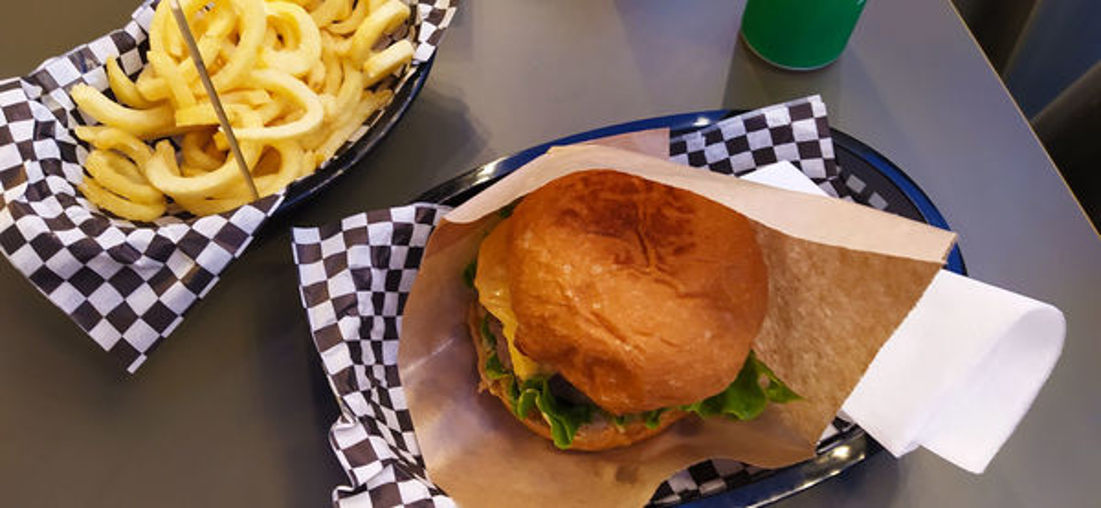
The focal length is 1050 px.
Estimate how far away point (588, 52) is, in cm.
57.3
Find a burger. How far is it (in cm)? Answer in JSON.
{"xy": [619, 310], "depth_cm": 38.0}
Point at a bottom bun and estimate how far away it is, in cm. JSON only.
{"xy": [588, 431], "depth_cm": 41.1}
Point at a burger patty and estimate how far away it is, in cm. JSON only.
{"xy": [507, 364], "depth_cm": 42.2}
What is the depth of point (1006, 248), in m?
0.499
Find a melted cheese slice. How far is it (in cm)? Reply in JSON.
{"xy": [501, 296], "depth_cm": 41.7}
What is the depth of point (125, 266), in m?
0.420
